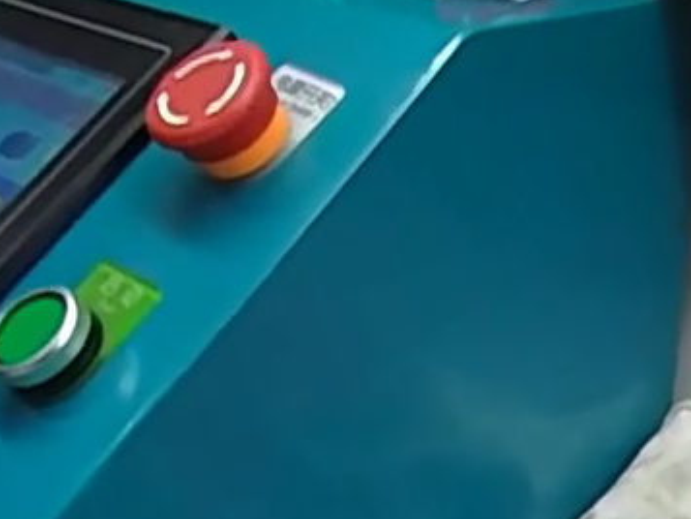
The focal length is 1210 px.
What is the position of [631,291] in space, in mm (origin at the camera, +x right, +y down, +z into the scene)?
(116, 13, 478)

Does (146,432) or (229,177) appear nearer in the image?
(229,177)

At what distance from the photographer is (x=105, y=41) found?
0.43 m

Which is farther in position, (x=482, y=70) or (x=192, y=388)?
(x=192, y=388)

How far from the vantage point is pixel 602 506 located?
459 mm

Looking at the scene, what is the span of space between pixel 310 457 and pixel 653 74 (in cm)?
19.3

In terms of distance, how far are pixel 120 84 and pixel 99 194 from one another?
44mm

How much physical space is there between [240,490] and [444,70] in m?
0.19

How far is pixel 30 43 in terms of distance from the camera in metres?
0.46

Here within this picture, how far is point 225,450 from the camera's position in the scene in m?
0.45

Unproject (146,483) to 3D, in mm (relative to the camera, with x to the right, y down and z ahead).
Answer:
(-70, 81, 450)

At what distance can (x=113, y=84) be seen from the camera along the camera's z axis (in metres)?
0.41

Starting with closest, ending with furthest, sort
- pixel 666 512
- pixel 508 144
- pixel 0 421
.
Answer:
pixel 0 421 < pixel 508 144 < pixel 666 512

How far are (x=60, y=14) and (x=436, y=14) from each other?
0.15m

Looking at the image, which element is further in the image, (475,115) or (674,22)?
(674,22)

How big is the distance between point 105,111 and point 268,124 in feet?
0.25

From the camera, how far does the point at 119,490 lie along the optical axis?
0.45m

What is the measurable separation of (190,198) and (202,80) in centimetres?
3.7

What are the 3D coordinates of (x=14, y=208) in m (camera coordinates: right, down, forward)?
(-0.099, -0.015, 0.389)

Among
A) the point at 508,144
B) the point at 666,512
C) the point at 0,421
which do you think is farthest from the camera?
the point at 666,512

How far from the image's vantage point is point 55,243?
37.6 centimetres

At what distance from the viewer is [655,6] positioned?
404 mm

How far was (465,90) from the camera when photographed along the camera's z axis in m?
0.36
